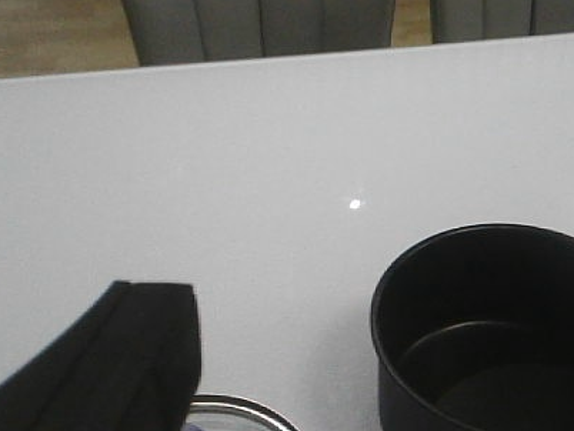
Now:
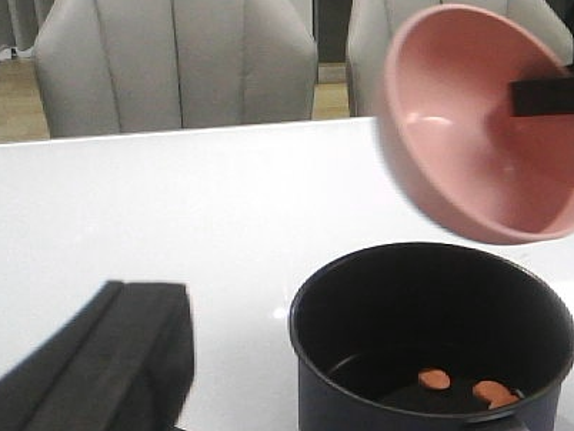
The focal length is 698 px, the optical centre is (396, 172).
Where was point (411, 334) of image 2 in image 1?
[493, 311]
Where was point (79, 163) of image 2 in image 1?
[162, 94]
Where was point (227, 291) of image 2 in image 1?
[308, 248]
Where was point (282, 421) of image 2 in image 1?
[361, 398]
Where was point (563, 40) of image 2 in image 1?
out of view
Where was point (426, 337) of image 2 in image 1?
[508, 315]
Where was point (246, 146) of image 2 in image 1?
[326, 76]
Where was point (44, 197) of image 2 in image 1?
[131, 133]
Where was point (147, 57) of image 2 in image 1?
out of view
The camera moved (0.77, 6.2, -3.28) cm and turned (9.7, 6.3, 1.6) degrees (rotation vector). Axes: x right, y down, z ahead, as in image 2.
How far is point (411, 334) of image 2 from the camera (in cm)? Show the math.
Same point in image 1: (493, 311)
Lens distortion: small
Corrected for the turn = (493, 311) rotated by (-9.7, -6.3, -1.6) degrees = (424, 436)
Disparity in y = 436 − 334 = 102 px
Pixels from centre = 436 − 172 = 264 px
Depth = (focal length × move down − pixels from centre × move ahead) / disparity = (698 × 6.2 − 264 × (-3.28)) / 102 = (4327.6 − (-865.92)) / 102 = 5193.52 / 102 = 50.9 cm
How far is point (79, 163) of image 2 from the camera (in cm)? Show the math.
Same point in image 1: (162, 94)
Lens distortion: small
Corrected for the turn = (162, 94) rotated by (-9.7, -6.3, -1.6) degrees = (73, 220)
Disparity in y = 220 − 163 = 57 px
Pixels from centre = 220 − 172 = 48 px
Depth = (focal length × move down − pixels from centre × move ahead) / disparity = (698 × 6.2 − 48 × (-3.28)) / 57 = (4327.6 − (-157.44)) / 57 = 4485.04 / 57 = 78.7 cm
